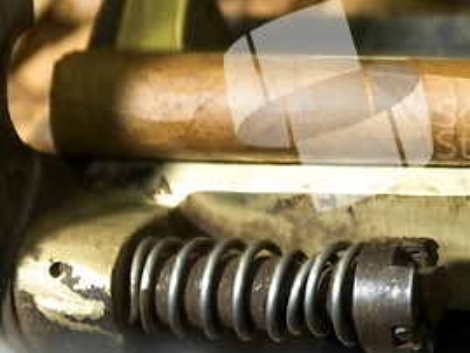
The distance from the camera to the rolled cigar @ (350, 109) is 324 millimeters.
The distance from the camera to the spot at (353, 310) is 308 millimeters.
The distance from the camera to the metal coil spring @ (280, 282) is 311 millimeters.
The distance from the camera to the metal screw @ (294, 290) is 310 millimeters.
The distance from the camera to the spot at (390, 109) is 323 millimeters.
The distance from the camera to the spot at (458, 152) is 327 millimeters.
